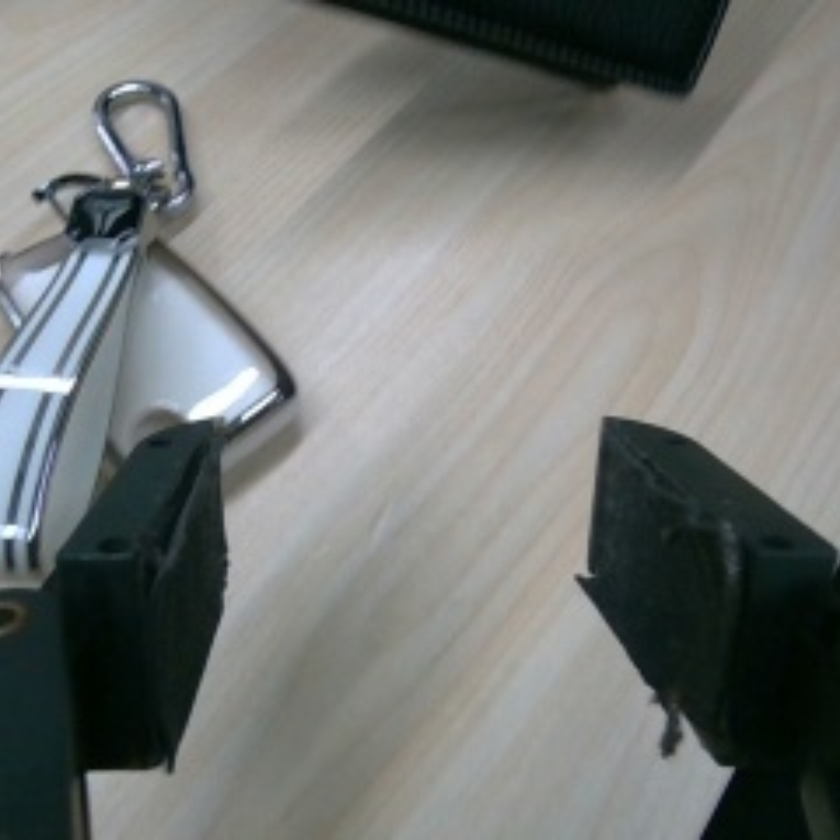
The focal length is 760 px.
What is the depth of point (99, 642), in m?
0.069
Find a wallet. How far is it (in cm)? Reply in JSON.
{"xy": [610, 43], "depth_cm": 17.2}
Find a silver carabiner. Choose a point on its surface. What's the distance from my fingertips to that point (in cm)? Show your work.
Where the fingertips would meet: pixel (415, 470), depth ≈ 11.4 cm
Silver carabiner: pixel (124, 96), depth ≈ 20.3 cm
Ahead = object depth − fingertip depth = 20.3 − 11.4 = 8.9 cm
Right of the fingertips ≈ -7.0 cm
Down from the fingertips ≈ -9.4 cm
Total distance = √(ahead² + right² + down²) = √(8.9² + (-7.0)² + (-9.4)²) = 14.7 cm
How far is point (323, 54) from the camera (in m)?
0.213
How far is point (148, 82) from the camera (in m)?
0.201
